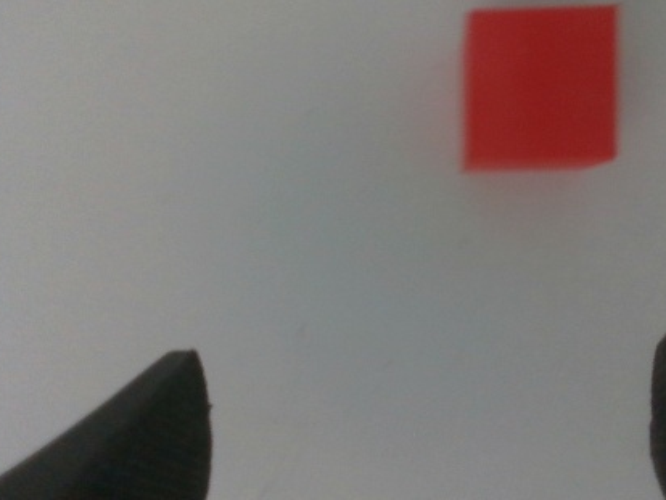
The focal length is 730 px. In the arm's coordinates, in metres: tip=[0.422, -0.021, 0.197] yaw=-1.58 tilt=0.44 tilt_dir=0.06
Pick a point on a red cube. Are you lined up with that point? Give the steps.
Red cube: at (539, 58)
Where the gripper would land: (446, 308)
Gap right in the image ~ 0.033 m
Gap up in the image ~ 0.081 m
Image right, in the arm's axes = (cos(yaw), sin(yaw)) = (cos(-1.58), sin(-1.58)) = (-0.009, -1.000)
Image up, in the arm's axes = (-sin(yaw), cos(yaw)) = (1.000, -0.009)
Move = gap right * image right + gap up * image up = 0.033 * (-0.009, -1.000) + 0.081 * (1.000, -0.009) = (0.081, -0.034) m
New position = tip + move = (0.422, -0.021) + (0.081, -0.034) = (0.503, -0.055) m
Distance to move = sqrt(0.081**2 + (-0.034)**2) = 0.088 m
Lined up (within 0.02 m)? 0.088 >= 0.02, so no
